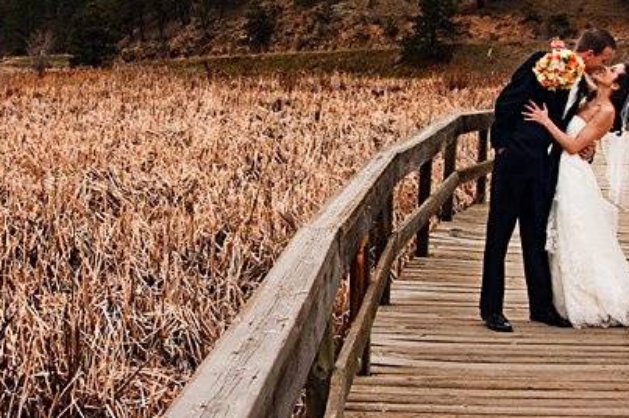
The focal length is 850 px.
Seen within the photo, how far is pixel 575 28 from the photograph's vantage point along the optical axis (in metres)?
51.2

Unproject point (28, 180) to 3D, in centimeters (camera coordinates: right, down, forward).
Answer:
(-318, -32, 929)

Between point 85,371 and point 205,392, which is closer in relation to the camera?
point 205,392

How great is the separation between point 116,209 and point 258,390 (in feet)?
23.1

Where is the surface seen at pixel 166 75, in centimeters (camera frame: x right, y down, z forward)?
(-631, -568, 3560)

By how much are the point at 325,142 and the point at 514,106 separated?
24.3 ft

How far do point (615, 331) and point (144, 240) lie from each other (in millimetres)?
3481

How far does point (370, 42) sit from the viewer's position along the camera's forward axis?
55763 millimetres

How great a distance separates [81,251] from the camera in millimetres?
6511

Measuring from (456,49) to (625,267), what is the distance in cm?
4378

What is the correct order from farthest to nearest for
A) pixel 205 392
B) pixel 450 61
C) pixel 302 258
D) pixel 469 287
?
pixel 450 61, pixel 469 287, pixel 302 258, pixel 205 392

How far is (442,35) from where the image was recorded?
46902mm

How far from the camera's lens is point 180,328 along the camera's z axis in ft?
16.7

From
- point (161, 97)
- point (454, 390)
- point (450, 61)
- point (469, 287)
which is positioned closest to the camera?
point (454, 390)

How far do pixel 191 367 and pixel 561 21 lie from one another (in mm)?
49991

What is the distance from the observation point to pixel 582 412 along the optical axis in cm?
412

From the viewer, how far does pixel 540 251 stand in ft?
18.2

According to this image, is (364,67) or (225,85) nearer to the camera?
(225,85)

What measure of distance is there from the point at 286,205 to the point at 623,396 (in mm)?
4019

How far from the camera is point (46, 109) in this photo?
1906 cm

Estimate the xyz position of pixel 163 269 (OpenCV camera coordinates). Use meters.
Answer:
(-1.05, 0.41, 5.86)

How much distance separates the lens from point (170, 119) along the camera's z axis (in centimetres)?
1626

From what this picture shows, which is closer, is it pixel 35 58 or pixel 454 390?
pixel 454 390
